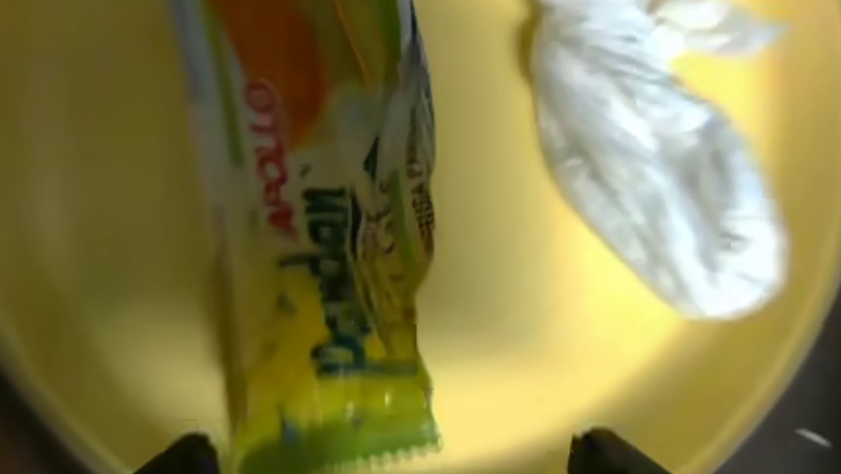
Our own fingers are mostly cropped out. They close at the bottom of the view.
**The green-and-orange snack wrapper at <317, 221>, the crumpled white tissue at <643, 160>: which is nearer to the fingertips?**
the green-and-orange snack wrapper

**If the gripper moves 7cm in the direction it points, is it still short of the round pale-yellow plate at <32, 258>, or not? Write 1 for yes and 0 for no.**
0

**Find how much the round pale-yellow plate at <32, 258> is above or below the end effector axis, per the wrist camera.**
1.8cm up

**What lateral offset separates the round pale-yellow plate at <32, 258> from the gripper's fingertips?**
6.5cm to the left

